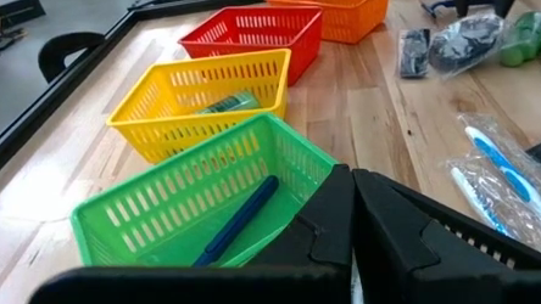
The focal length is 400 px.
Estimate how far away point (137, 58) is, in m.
0.674
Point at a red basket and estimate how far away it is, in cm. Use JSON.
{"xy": [243, 29], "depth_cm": 63.6}
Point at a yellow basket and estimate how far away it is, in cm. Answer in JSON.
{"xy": [180, 85], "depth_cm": 49.2}
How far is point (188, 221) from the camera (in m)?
0.335
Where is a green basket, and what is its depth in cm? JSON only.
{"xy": [148, 225], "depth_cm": 31.3}
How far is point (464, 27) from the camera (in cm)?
47.6
